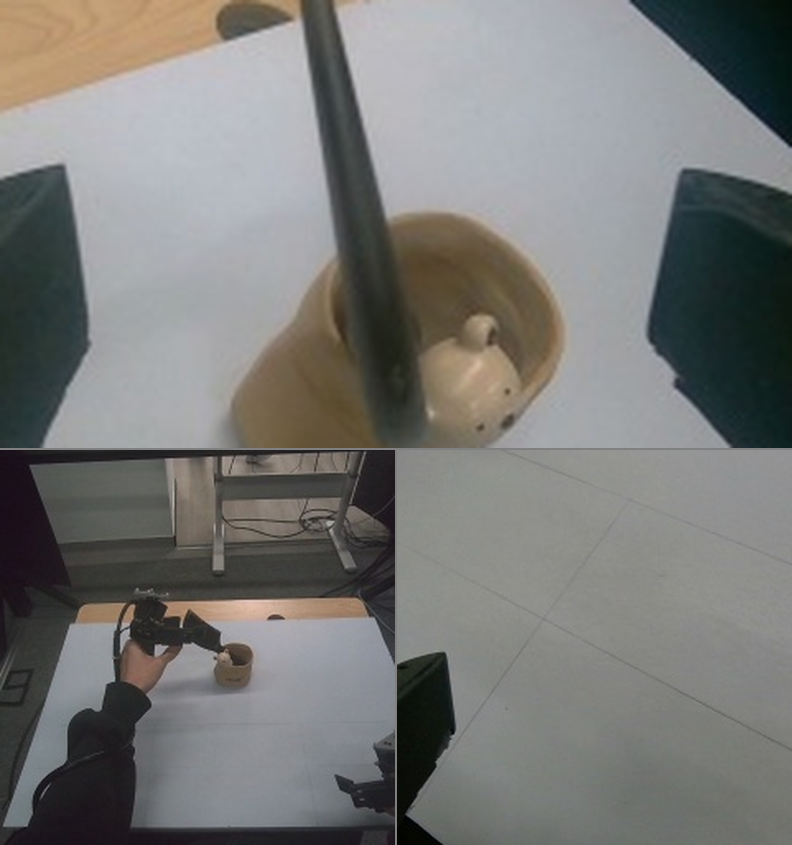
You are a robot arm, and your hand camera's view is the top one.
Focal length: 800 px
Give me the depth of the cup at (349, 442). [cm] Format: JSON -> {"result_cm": 21.0}
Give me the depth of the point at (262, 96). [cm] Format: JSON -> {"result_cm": 35.8}
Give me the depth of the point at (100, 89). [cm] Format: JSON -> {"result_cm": 32.4}
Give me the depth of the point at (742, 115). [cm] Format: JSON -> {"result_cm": 51.7}
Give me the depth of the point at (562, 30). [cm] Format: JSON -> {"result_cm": 49.4}
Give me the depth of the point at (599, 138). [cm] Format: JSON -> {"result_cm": 44.3}
